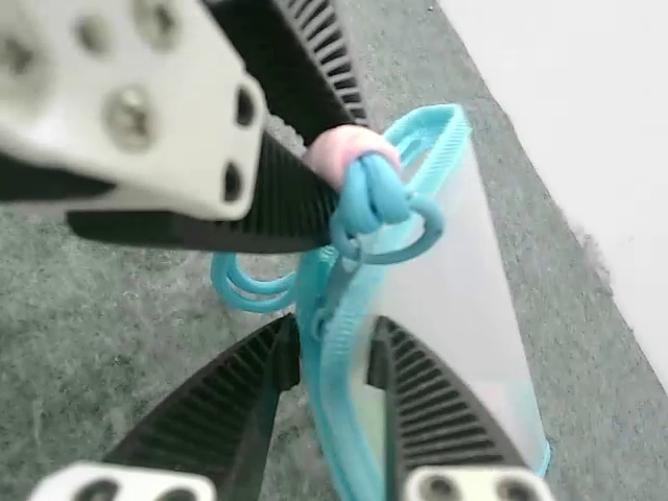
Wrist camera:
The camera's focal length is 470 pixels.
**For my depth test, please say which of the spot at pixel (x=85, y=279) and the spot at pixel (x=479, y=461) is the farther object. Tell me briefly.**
Farther: the spot at pixel (x=85, y=279)

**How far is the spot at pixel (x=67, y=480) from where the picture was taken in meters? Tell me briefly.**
0.07 m or so.

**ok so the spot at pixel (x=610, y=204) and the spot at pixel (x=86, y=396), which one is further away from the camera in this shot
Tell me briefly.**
I'd go with the spot at pixel (x=610, y=204).

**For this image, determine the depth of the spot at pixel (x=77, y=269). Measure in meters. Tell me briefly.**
Depth: 0.20 m.

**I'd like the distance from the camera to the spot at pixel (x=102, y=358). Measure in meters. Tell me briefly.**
0.19 m.

